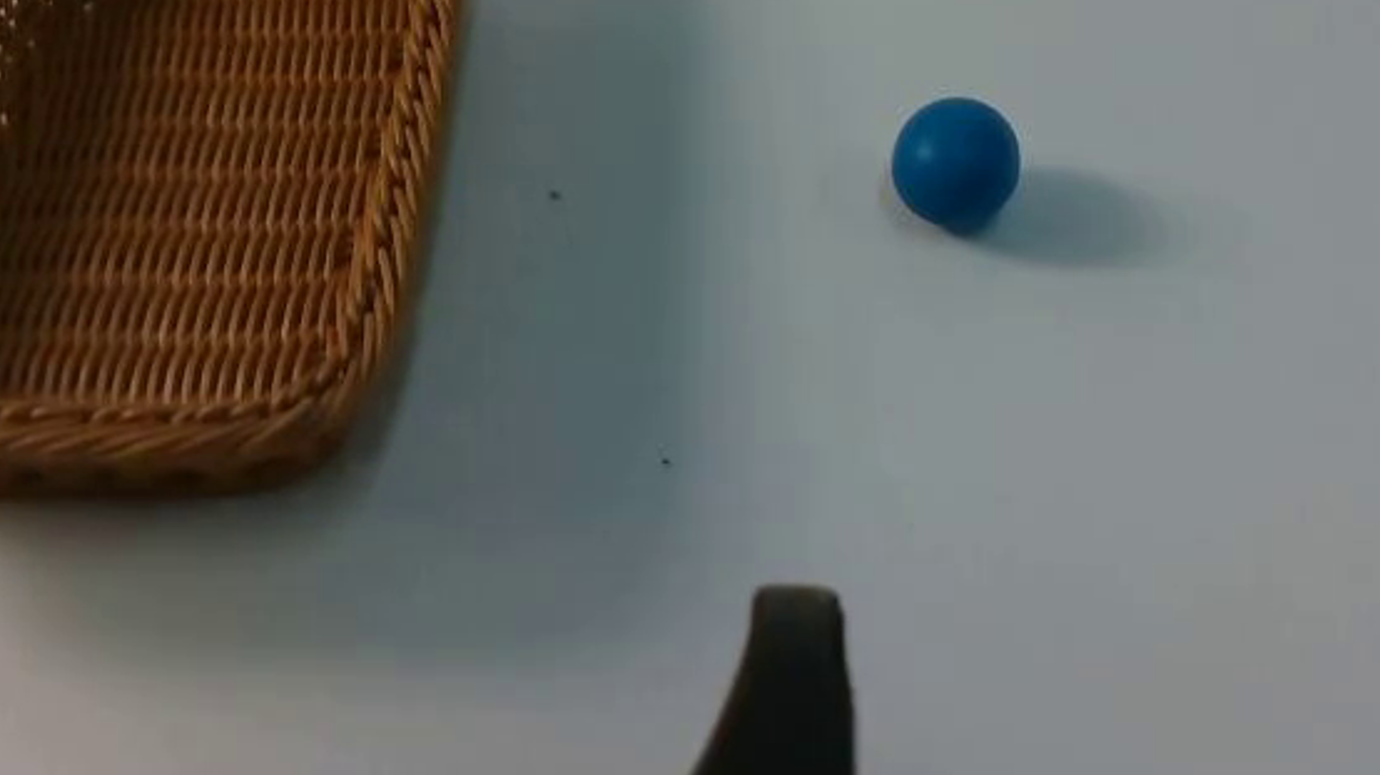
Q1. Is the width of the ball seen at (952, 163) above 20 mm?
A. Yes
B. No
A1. A.

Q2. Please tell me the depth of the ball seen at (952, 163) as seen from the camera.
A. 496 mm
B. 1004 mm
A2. A.

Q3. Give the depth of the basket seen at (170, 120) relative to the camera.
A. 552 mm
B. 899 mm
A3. A.

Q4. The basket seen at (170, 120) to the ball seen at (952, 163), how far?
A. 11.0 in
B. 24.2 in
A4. A.

